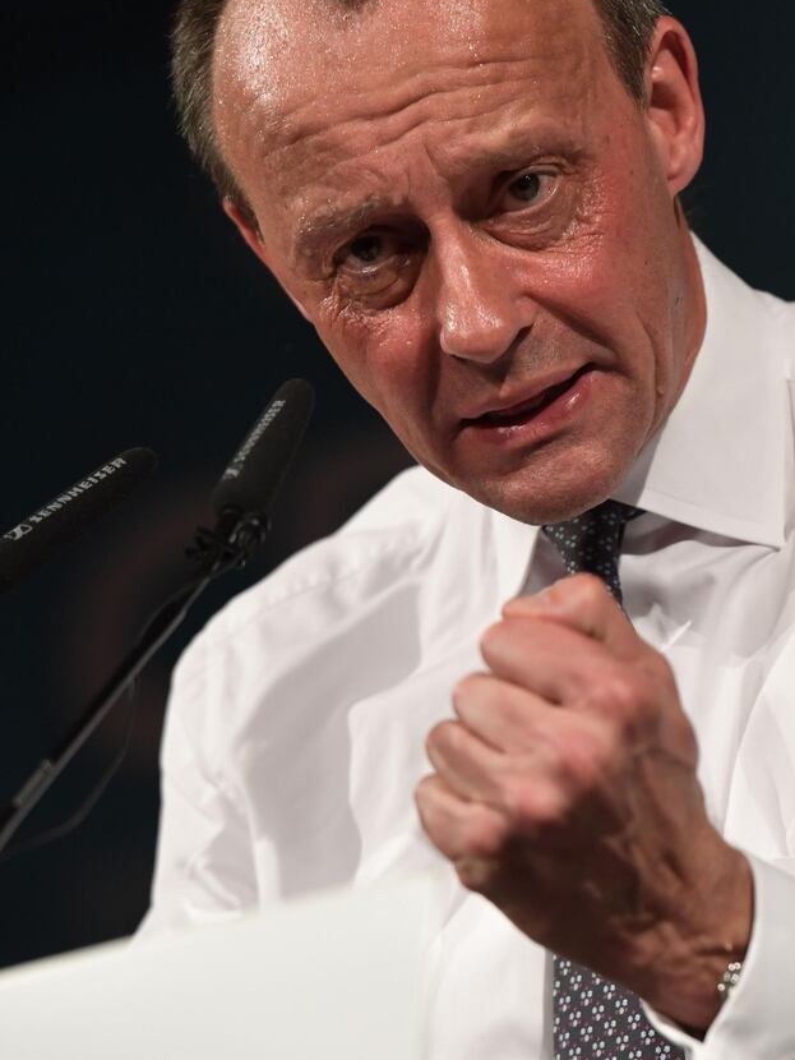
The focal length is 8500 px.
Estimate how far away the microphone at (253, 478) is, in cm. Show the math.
Opposite edges: (296, 379), (214, 576)
True span parallel to the image plane ≈ 7.3 cm
Span in pixels = sqrt((296 - 214)^2 + (576 - 379)^2) = 213 px
Depth = focal length * true span / span in pixels = 8500 * 7.3 / 213 = 291.3 cm
